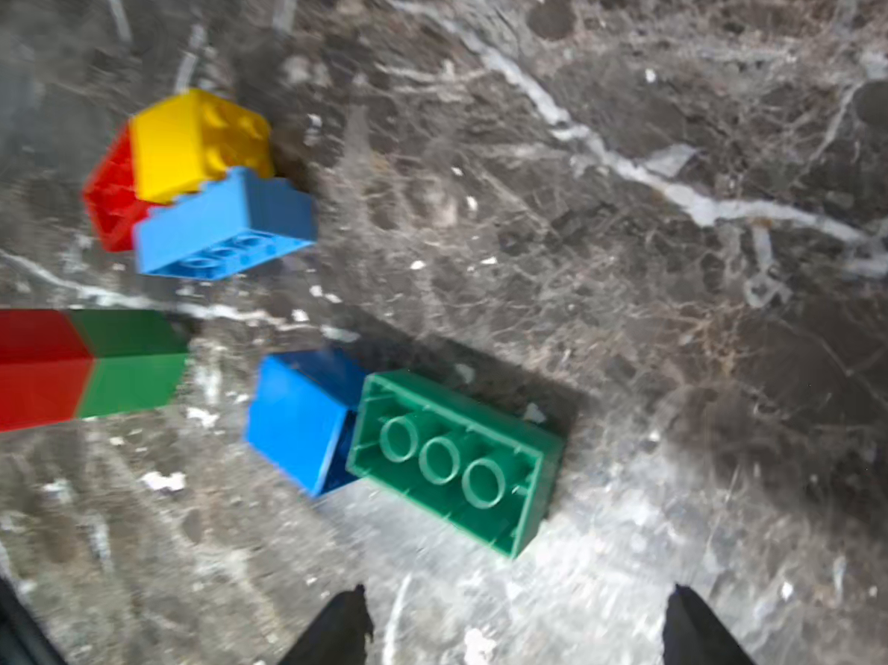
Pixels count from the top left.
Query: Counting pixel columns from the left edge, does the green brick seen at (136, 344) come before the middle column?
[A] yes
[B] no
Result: A
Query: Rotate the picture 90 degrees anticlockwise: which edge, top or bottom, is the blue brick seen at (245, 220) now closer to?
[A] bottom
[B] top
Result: A
